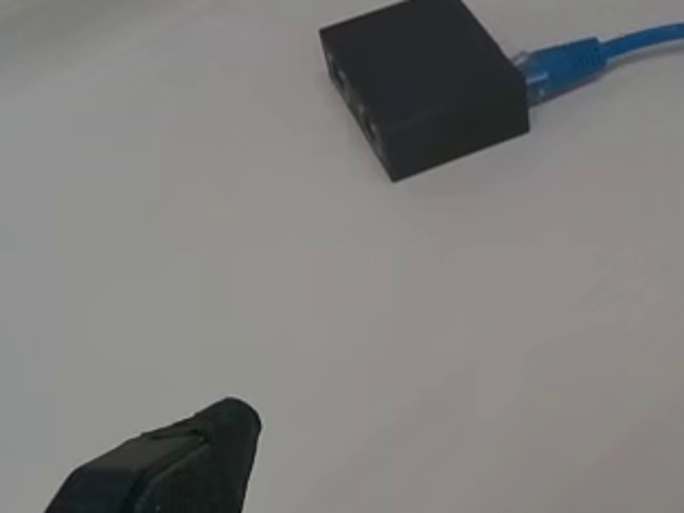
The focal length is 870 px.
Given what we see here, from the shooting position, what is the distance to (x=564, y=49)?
0.265 m

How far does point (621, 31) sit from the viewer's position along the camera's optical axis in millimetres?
280

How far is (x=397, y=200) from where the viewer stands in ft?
0.833

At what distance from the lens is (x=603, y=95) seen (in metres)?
0.261

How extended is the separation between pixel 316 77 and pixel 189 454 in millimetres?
235

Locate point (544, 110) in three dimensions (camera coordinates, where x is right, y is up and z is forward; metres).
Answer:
(0.062, 0.044, 0.264)

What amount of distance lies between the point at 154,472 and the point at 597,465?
117 millimetres

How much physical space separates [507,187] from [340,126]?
0.063 metres

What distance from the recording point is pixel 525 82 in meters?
0.253

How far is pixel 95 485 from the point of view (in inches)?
2.99

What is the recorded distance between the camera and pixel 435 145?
10.08 inches

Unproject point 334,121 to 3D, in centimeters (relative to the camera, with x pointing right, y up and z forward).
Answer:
(-0.2, 4.2, 28.6)

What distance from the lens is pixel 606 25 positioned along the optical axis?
11.16 inches

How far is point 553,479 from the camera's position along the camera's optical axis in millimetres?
170

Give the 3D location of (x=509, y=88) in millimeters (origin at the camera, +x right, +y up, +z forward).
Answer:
(49, 48, 252)
